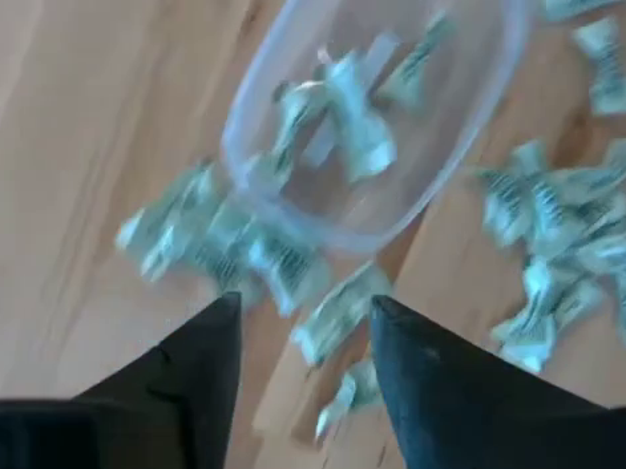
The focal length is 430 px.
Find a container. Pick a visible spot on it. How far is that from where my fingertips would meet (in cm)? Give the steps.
Where the fingertips would meet: pixel (312, 318), depth ≈ 11.0 cm
Container: pixel (342, 214), depth ≈ 23.4 cm
Forward = object depth − fingertip depth = 23.4 − 11.0 = 12.4 cm
Right of the fingertips ≈ 2.8 cm
Down from the fingertips ≈ -3.5 cm
Distance = √(forward² + right² + down²) = √(12.4² + 2.8² + (-3.5)²) = 13.2 cm
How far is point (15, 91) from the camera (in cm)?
21.0
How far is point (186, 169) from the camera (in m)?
0.223
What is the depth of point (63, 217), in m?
0.219
